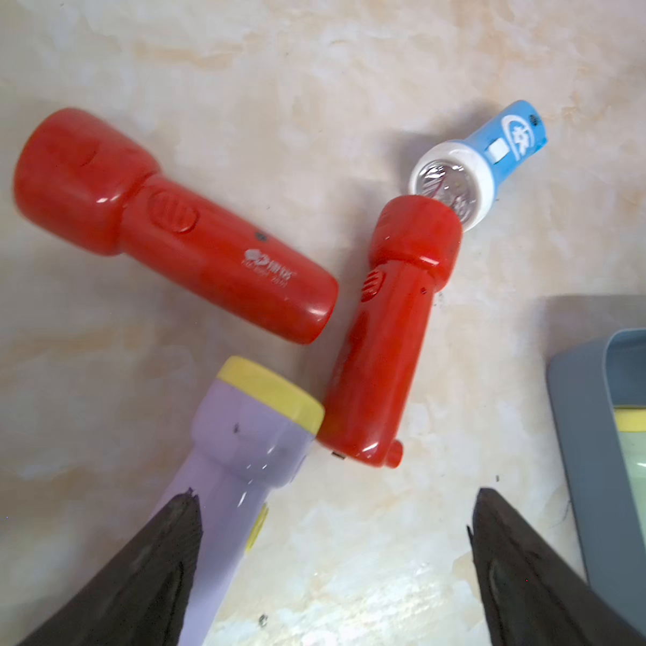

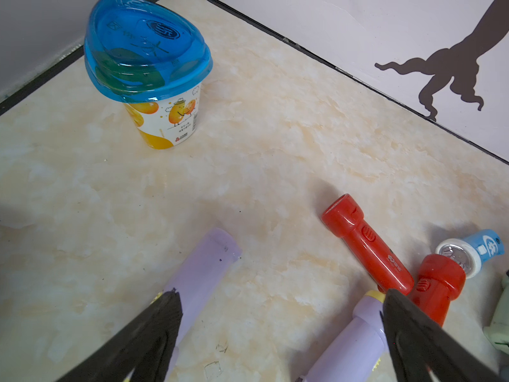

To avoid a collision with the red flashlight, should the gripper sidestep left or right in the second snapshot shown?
left

